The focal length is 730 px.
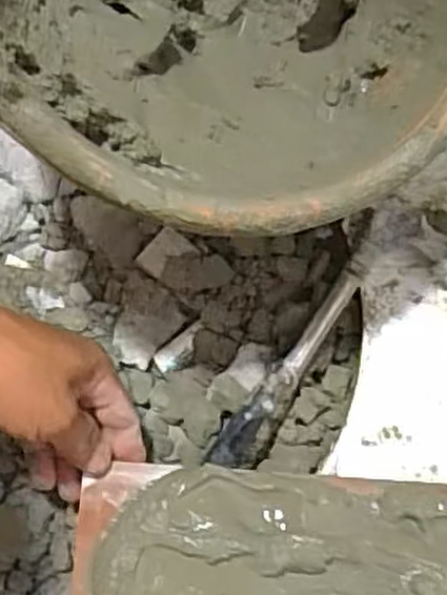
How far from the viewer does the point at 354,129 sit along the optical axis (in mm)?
405

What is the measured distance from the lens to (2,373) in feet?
1.162

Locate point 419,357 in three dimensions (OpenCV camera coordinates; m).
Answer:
(0.117, 0.036, 0.460)

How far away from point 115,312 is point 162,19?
0.660 ft

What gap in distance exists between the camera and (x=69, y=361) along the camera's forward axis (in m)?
0.378

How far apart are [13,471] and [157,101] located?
26.5 cm

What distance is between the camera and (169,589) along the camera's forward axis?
40.3cm

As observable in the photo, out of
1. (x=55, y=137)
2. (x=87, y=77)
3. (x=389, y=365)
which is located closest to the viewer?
(x=55, y=137)

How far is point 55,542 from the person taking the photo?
1.552 feet

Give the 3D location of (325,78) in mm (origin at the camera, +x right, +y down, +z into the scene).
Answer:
(60, -132, 440)

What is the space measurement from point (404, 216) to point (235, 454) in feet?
0.577

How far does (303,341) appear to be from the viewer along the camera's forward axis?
0.457 m

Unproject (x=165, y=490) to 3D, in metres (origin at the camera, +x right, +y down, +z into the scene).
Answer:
(-0.035, 0.110, 0.422)

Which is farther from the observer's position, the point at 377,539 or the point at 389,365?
the point at 389,365

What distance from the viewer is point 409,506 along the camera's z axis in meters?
0.424

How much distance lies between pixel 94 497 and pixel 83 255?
0.174 meters

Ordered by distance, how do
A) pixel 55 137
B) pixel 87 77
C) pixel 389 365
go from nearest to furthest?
pixel 55 137 < pixel 87 77 < pixel 389 365

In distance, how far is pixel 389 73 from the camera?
420 mm

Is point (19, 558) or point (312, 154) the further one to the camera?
point (19, 558)

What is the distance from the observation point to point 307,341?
455 mm

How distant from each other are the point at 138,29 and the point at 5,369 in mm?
216

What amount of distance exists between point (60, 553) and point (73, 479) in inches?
2.56

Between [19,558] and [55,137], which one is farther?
[19,558]
